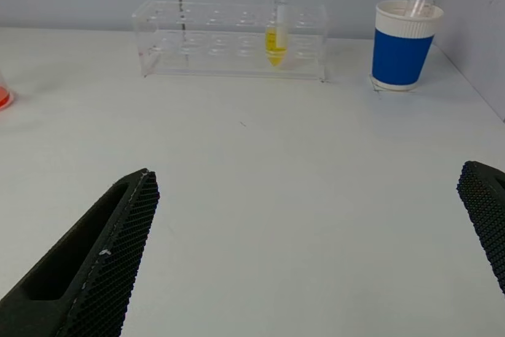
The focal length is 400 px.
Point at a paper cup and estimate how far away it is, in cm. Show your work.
Pixel: (404, 33)
Edge pixels: (395, 90), (408, 16)
Apparent size = √((408 - 395)² + (90 - 16)²) = 75 px
True size ≈ 8.7 cm
Distance = focal length × true size / apparent size = 400 × 8.7 / 75 = 46.4 cm
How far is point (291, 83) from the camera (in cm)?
51.0
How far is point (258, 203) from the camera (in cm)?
32.8
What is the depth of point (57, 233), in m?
0.29
